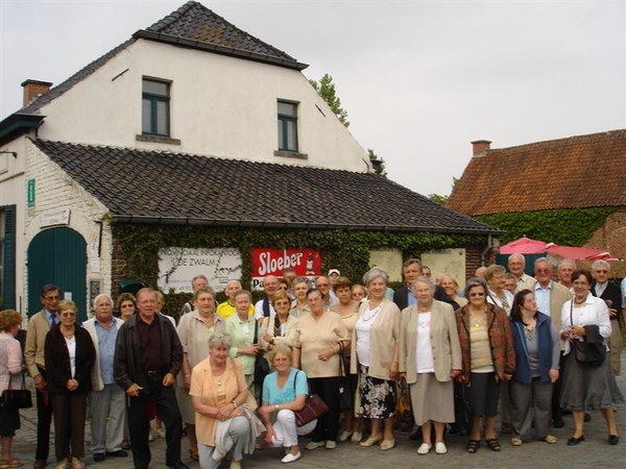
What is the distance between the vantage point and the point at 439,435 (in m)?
7.41

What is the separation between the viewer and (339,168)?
19500 mm

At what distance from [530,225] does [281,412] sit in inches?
929

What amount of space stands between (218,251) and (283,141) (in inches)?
257

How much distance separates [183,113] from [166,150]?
1.14 metres

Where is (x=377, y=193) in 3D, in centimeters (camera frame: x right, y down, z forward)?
(165, -106, 1794)

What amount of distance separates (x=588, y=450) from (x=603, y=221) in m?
21.9

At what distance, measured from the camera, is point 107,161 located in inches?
559

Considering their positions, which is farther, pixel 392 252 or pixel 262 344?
pixel 392 252

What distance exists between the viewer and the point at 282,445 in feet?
23.9

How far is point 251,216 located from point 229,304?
16.3 ft

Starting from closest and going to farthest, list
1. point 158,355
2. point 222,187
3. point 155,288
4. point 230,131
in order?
point 158,355
point 155,288
point 222,187
point 230,131

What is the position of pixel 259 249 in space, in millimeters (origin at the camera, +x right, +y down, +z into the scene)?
(-1043, 294, 13508)

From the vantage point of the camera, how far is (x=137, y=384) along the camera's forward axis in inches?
271

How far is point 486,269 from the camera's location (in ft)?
28.6

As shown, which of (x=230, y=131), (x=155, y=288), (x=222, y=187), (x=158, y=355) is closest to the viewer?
(x=158, y=355)

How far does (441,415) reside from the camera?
730 cm

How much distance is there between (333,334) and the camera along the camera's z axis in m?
7.74

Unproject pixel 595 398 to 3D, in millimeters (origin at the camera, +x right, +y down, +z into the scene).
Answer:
(3017, 1757, 7441)

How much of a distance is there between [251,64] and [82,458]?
506 inches

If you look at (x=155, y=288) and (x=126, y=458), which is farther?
(x=155, y=288)

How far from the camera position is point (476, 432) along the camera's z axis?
7430mm

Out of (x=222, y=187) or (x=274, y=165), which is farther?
(x=274, y=165)
